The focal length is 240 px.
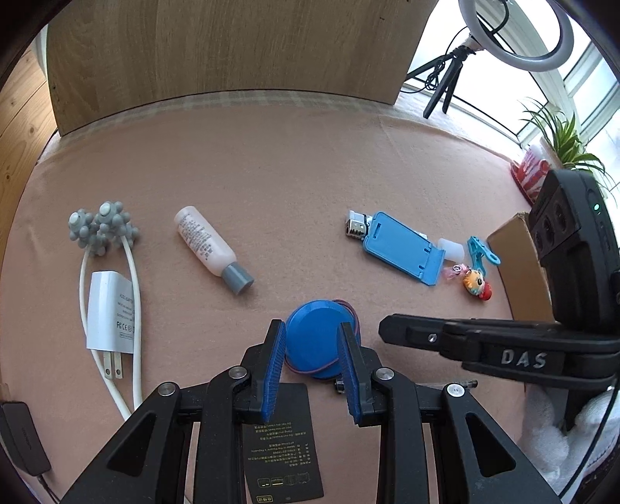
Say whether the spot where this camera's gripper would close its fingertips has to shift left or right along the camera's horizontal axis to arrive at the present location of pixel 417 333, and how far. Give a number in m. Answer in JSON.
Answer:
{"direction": "right", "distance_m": 0.063}

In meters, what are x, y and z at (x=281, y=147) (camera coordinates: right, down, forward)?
(-0.029, -0.119, 0.223)

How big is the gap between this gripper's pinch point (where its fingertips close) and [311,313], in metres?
0.01

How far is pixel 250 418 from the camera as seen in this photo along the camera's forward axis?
67 mm

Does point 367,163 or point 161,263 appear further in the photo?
point 367,163

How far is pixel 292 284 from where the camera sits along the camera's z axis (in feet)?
0.56

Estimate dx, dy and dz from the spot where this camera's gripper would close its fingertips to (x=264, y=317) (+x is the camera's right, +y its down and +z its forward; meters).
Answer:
(-0.030, 0.002, 0.025)

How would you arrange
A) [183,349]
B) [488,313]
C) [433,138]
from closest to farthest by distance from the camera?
[183,349], [488,313], [433,138]

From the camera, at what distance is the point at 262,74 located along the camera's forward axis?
0.24 meters

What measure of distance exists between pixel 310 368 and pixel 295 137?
0.741 ft

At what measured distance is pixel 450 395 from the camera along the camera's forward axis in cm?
6.4

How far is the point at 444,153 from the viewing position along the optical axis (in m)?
0.31

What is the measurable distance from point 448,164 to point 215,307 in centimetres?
35.9

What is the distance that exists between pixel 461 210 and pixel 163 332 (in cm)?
34.3

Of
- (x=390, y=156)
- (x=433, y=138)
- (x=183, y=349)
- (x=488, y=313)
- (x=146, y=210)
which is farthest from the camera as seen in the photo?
(x=433, y=138)

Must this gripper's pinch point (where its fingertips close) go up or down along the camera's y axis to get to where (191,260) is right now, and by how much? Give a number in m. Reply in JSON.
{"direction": "up", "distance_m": 0.037}

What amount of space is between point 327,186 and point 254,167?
71 mm

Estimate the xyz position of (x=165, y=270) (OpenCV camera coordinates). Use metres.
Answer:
(-0.104, 0.005, 0.149)

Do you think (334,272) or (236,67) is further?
(236,67)

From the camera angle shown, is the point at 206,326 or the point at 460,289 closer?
the point at 206,326

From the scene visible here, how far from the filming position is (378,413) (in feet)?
0.22

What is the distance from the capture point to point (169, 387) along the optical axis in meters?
0.07

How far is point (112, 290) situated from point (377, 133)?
331 millimetres

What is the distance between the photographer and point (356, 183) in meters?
0.23

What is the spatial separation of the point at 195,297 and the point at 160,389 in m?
0.09

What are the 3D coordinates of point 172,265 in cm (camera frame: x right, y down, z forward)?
(-10.0, 0.1, 15.2)

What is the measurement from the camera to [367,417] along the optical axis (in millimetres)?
66
